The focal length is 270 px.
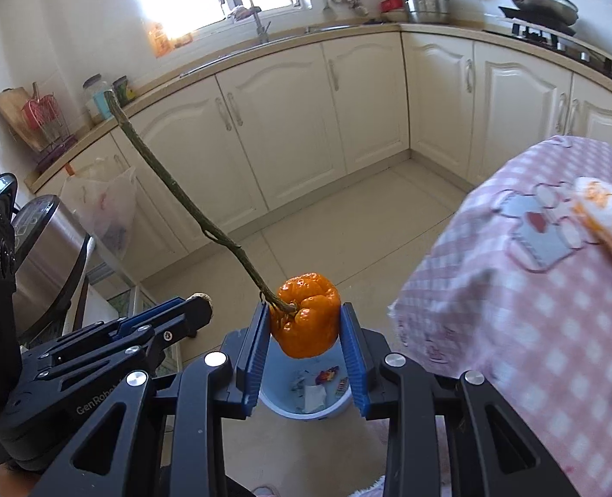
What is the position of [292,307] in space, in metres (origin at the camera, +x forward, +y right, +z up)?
(0.117, -0.006, -0.026)

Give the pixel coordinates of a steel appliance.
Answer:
(44, 256)

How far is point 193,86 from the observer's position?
733 millimetres

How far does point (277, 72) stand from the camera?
32.54 inches

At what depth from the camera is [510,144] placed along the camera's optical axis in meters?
0.737

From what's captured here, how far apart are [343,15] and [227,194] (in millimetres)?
1344

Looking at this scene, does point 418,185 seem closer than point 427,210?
No

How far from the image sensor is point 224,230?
1.185 metres

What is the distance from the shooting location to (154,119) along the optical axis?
74.2cm

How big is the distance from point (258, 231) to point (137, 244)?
579 millimetres

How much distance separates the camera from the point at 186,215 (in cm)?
104.6

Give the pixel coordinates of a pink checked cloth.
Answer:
[533,290]

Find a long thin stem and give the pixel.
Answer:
(223, 238)

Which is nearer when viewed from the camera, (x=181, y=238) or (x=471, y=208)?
(x=471, y=208)

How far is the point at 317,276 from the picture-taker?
13.1cm

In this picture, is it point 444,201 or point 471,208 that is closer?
point 471,208

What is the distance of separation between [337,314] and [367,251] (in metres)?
0.960

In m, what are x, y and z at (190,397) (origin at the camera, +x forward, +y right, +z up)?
(0.061, -0.032, -0.041)

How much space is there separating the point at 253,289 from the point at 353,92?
0.936m

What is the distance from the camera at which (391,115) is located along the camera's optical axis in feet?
3.797
